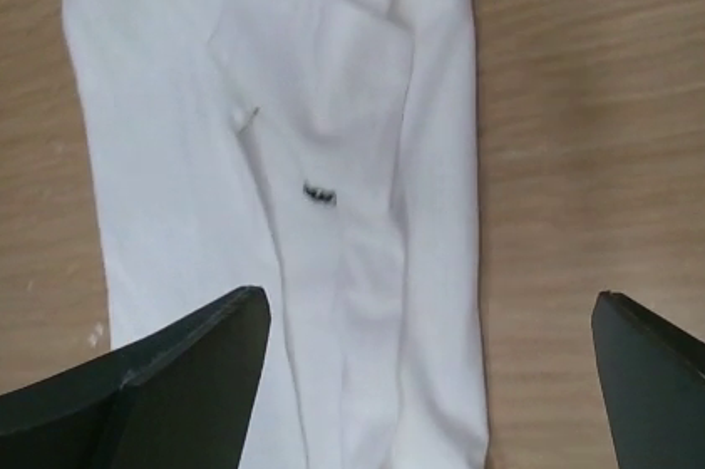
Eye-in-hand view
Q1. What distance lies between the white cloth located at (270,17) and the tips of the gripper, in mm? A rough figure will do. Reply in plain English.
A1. The white cloth located at (270,17) lies roughly 216 millimetres from the fingertips.

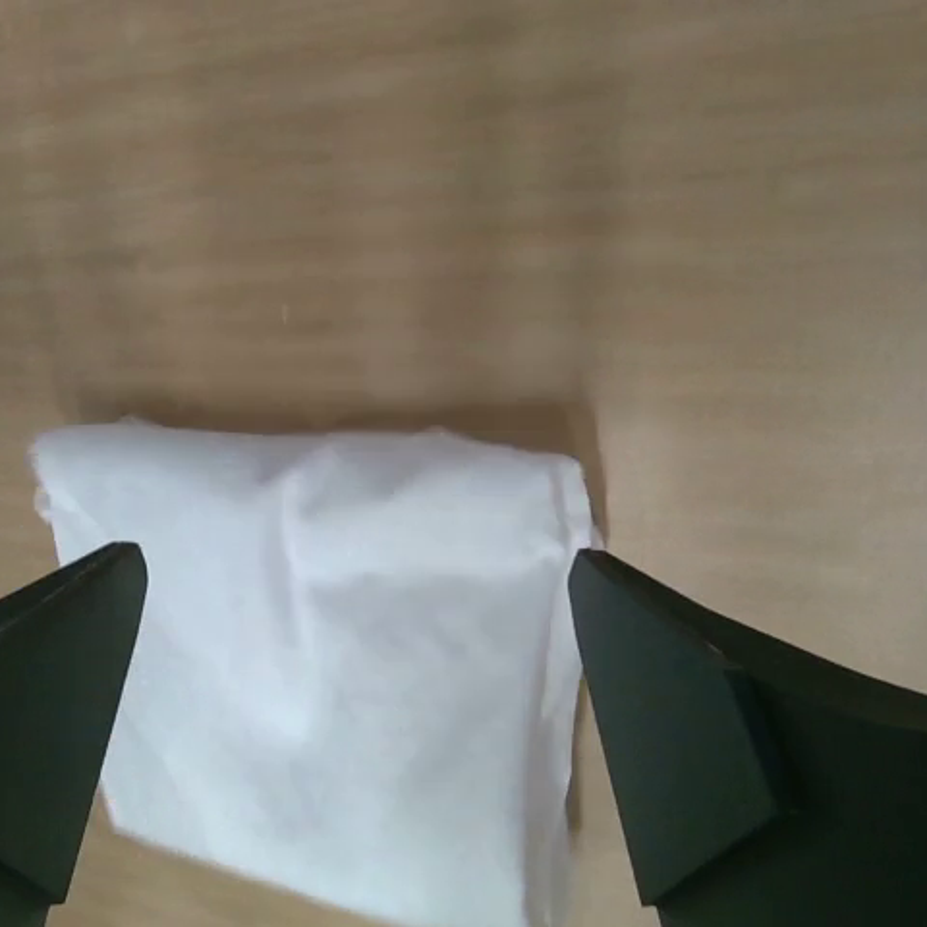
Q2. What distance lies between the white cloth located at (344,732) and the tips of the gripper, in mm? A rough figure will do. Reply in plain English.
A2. The white cloth located at (344,732) lies roughly 193 millimetres from the fingertips.

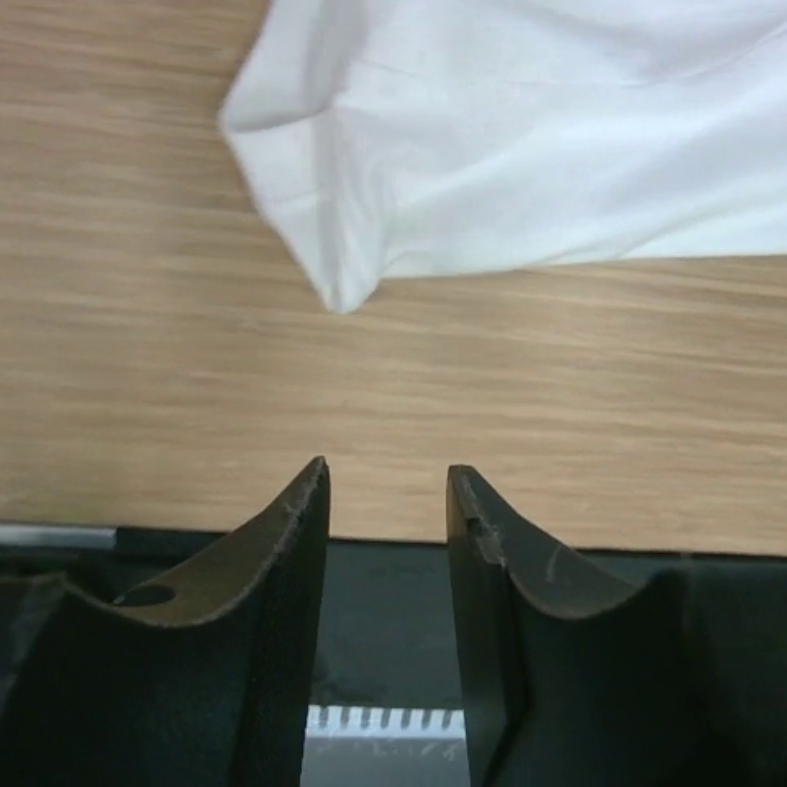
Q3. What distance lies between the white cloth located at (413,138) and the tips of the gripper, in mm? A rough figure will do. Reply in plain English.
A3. The white cloth located at (413,138) lies roughly 128 millimetres from the fingertips.

